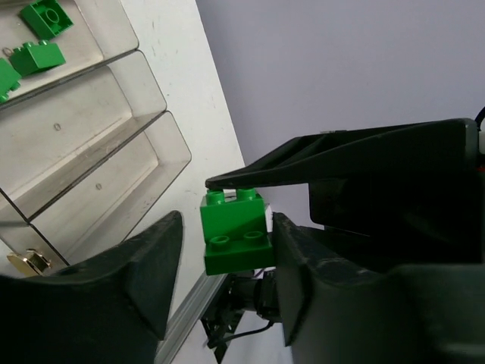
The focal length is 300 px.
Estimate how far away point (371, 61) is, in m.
0.58
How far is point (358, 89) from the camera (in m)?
0.61
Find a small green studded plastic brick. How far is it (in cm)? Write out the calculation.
Position in the image: (238, 244)
Opposite edges: (204, 233), (265, 226)
Apparent size = sqrt((265 - 204)^2 + (233 - 226)^2) = 61 px
Real size ≈ 3.0 cm
Depth = focal length * real size / apparent size = 300 * 3.0 / 61 = 14.8 cm
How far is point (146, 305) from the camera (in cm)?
9.1
